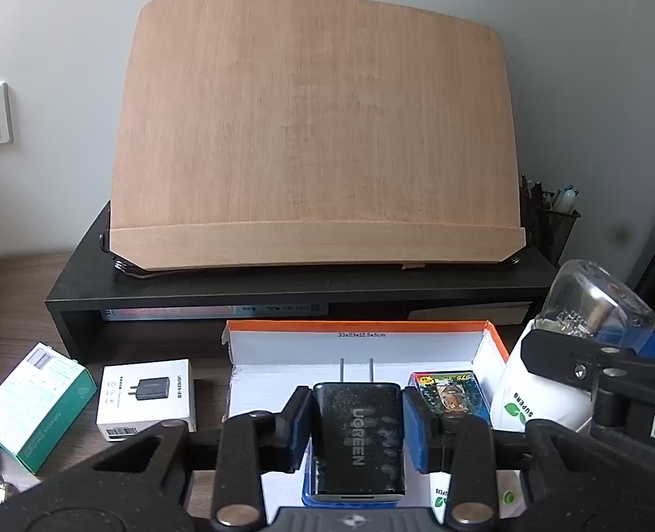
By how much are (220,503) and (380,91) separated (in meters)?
0.364

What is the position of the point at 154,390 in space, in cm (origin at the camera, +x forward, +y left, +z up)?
(27.6, 13.6, -9.2)

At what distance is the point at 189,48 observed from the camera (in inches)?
12.68

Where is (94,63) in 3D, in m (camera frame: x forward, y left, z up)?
(0.365, 0.277, 0.244)

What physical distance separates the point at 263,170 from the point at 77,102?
284mm

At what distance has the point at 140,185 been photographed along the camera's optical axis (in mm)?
317

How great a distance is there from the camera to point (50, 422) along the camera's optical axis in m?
0.238

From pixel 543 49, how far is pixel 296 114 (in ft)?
1.177

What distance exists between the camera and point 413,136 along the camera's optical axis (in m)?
0.356

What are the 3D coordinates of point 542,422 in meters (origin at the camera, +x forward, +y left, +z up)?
(0.087, -0.056, -0.040)

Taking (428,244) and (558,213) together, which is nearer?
(428,244)

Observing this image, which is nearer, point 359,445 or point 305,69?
point 359,445

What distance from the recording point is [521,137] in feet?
1.613

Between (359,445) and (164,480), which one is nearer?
(164,480)

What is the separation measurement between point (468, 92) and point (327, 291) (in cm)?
25.2

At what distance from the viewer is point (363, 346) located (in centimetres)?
33.5

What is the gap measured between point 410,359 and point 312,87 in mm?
265

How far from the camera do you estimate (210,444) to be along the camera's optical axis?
3.56 inches

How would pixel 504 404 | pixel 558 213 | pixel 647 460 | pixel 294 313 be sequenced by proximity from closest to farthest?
pixel 647 460 → pixel 504 404 → pixel 294 313 → pixel 558 213

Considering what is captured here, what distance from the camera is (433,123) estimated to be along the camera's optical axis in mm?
360

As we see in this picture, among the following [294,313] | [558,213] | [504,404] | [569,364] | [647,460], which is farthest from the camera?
[558,213]

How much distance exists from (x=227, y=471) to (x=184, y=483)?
1.5 cm

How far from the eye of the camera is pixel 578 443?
0.239 ft
